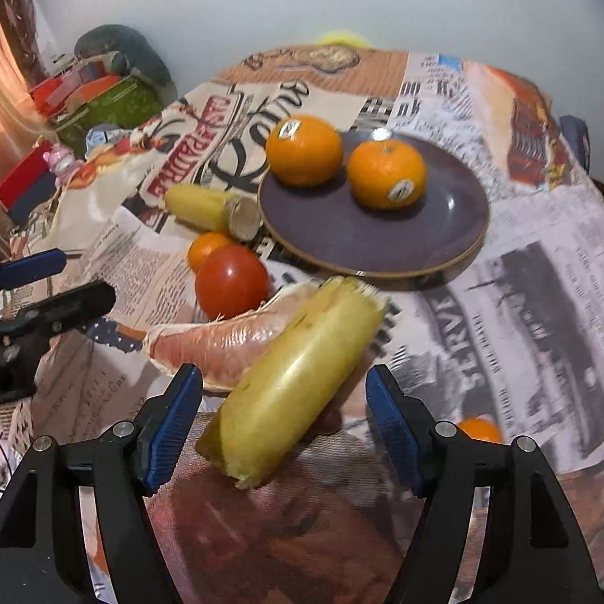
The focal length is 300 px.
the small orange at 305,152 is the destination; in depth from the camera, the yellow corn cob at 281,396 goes farther
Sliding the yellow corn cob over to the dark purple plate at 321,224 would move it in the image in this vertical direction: up.
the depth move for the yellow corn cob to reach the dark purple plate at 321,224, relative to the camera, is farther
